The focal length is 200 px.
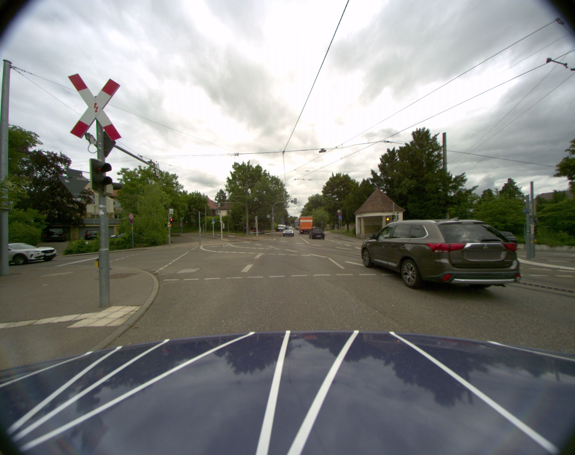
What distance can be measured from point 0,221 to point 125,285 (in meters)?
6.24

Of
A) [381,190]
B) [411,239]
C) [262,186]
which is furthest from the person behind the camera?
[262,186]

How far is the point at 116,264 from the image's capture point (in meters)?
11.8

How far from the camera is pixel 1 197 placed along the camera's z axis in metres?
6.39

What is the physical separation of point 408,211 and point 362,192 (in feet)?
19.3

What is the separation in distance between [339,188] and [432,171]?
21.3 meters

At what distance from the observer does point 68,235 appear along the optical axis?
3308 centimetres

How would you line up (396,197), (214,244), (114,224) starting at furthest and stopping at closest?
(114,224), (396,197), (214,244)

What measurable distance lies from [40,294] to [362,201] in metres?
27.1

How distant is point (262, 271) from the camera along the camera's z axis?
7922 mm

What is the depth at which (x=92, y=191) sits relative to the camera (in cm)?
385

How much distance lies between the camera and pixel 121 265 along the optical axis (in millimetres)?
11292

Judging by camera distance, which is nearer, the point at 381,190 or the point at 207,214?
the point at 381,190

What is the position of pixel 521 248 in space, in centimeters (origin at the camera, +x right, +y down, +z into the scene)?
(373, 30, 324)

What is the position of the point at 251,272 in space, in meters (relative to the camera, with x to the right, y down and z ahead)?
(-1.41, 1.64, 7.74)

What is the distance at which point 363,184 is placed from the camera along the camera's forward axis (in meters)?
27.4

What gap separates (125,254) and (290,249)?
14.0m

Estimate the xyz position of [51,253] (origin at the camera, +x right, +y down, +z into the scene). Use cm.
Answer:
(-1691, 170, 1441)

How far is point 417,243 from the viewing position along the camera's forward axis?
5.17 m

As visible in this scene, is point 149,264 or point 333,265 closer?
point 333,265

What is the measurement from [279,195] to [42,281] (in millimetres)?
33337

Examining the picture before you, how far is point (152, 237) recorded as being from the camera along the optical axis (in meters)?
21.4

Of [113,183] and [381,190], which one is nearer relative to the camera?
[381,190]
